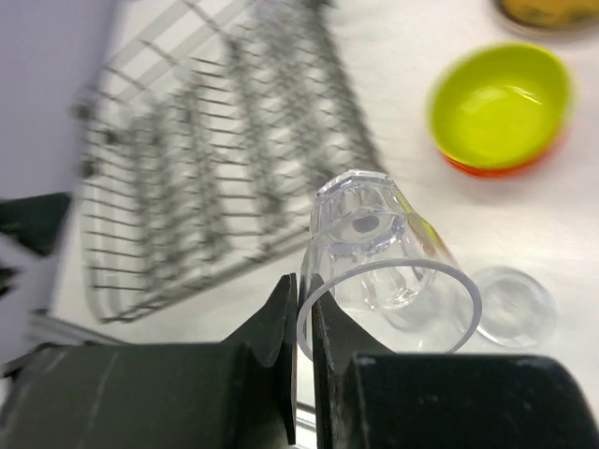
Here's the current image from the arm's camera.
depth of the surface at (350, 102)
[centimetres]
Roughly 47.8 centimetres.
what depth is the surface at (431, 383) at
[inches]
Around 1.3 inches.
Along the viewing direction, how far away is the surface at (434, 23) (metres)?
The depth is 0.444 metres.
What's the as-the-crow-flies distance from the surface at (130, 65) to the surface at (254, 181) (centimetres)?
About 44.1 centimetres apart.
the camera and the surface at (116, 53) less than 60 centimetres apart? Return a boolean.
False
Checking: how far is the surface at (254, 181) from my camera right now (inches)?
The depth is 20.9 inches.
